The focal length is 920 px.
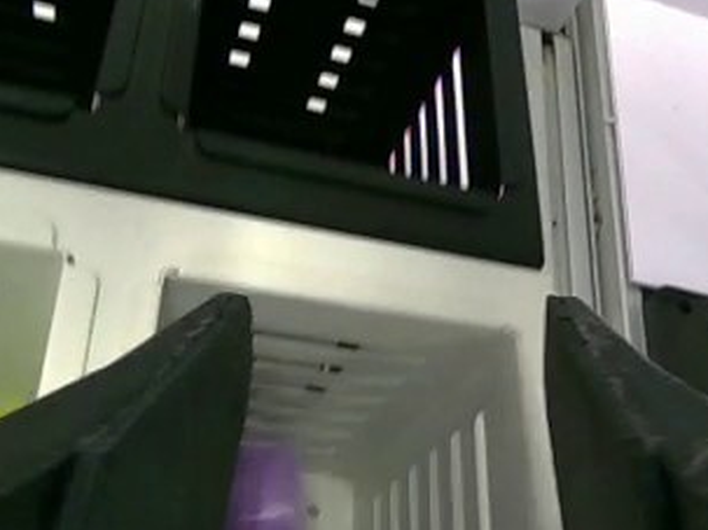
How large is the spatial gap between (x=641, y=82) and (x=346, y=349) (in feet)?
1.01

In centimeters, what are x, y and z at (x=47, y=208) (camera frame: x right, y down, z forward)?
(-5.7, -1.1, 17.6)

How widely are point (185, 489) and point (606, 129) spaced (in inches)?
14.06

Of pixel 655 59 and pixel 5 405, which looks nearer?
pixel 5 405

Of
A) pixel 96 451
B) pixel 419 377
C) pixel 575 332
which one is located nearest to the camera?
pixel 96 451

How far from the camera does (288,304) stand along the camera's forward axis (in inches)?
7.40

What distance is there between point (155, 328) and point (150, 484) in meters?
0.07

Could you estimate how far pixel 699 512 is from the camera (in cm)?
6.4

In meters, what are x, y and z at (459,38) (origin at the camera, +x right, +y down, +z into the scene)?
(0.030, -0.065, 0.258)

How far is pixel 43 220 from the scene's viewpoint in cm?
17.4

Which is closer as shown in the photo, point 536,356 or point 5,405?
point 536,356

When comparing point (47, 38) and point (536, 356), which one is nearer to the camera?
point (536, 356)

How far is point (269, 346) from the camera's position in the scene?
0.21 meters

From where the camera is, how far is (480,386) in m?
0.21

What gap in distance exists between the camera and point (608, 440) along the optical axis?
95mm

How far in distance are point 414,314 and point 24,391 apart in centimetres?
9.8

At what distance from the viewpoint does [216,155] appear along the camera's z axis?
19.3cm

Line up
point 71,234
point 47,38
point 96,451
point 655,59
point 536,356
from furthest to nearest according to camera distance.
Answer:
point 655,59 > point 47,38 > point 536,356 > point 71,234 > point 96,451

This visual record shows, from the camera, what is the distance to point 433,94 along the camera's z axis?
0.27 meters

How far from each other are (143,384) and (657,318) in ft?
1.02

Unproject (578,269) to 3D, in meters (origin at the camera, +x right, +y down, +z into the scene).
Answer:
(0.101, 0.002, 0.406)

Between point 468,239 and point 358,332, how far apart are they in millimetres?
33

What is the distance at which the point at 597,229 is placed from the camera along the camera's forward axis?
415 mm
